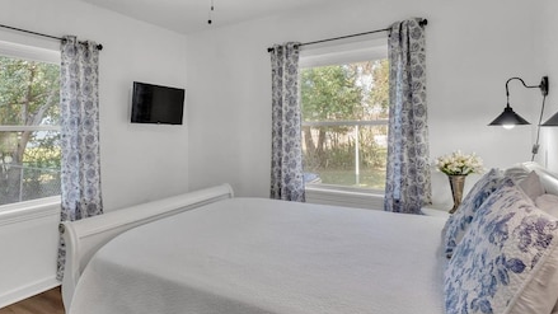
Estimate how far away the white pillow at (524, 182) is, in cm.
141.0
